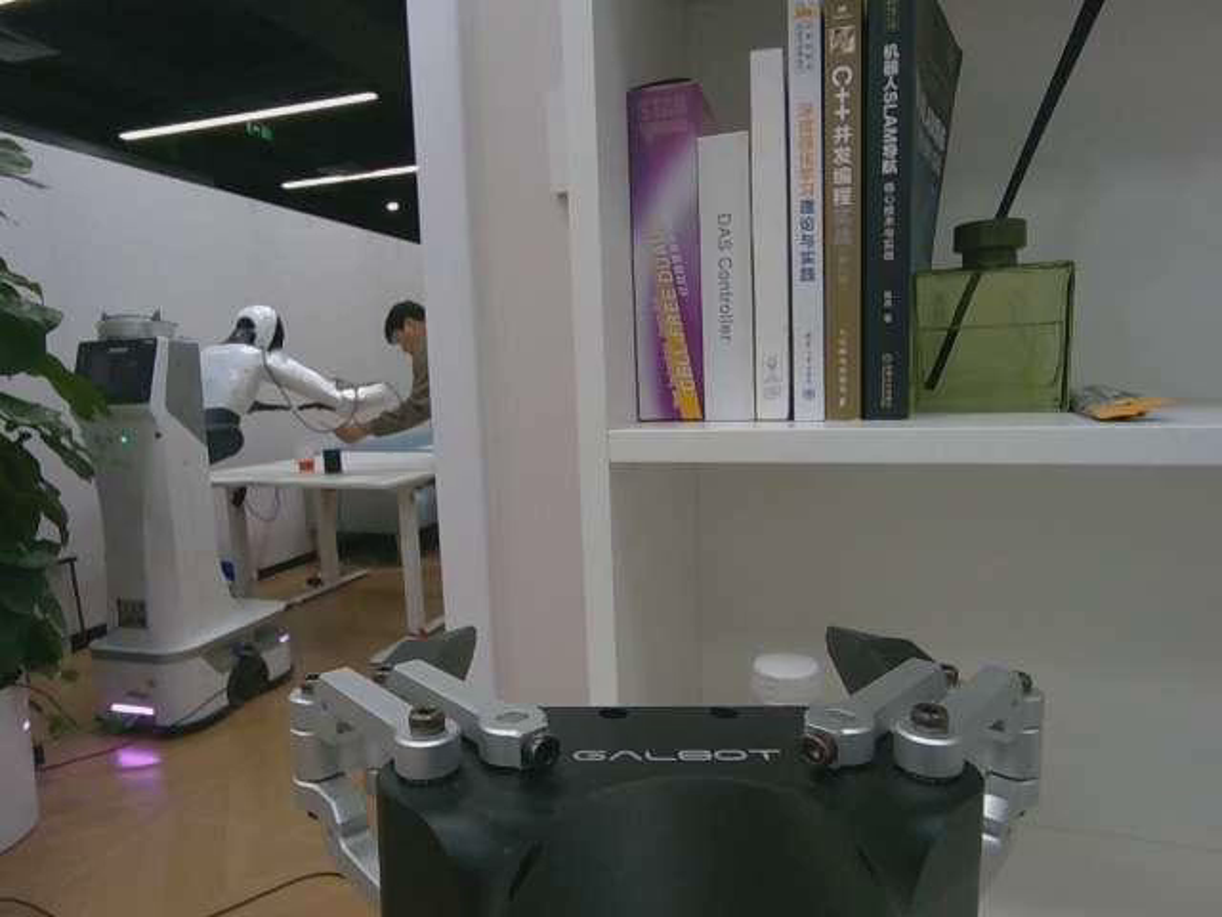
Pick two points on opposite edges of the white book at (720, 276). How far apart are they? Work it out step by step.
Actual span: about 3.0 cm
Endpoints: (702, 277), (752, 275)
Apparent span = sqrt((752 - 702)^2 + (277 - 275)^2) = 50 px
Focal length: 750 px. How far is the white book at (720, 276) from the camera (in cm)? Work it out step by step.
Depth = focal length * actual span / apparent span = 750 * 3.0 / 50 = 45.0 cm
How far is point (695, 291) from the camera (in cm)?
45.7
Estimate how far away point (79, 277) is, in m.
3.44
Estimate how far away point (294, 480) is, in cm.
309.5
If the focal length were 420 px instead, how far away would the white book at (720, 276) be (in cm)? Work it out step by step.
Depth = focal length * actual span / apparent span = 420 * 3.0 / 50 = 25.2 cm
